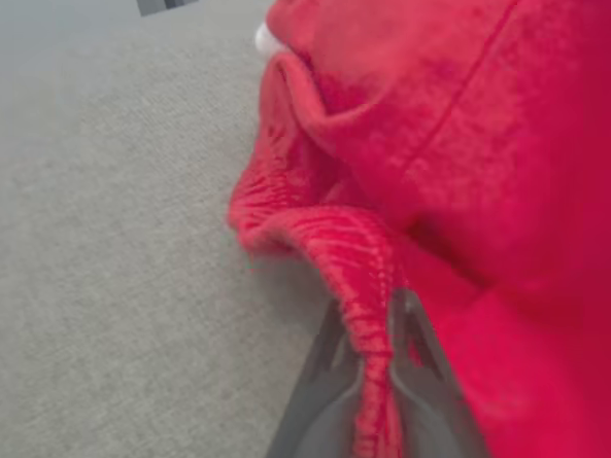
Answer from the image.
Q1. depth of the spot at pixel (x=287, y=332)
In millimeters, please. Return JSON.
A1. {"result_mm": 135}

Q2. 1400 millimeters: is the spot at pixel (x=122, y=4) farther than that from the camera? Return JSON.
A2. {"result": false}

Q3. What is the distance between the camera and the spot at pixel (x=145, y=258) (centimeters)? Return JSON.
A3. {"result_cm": 15.6}

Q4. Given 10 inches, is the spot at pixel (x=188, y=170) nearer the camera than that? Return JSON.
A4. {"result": true}

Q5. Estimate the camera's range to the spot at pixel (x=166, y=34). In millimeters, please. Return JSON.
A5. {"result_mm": 256}

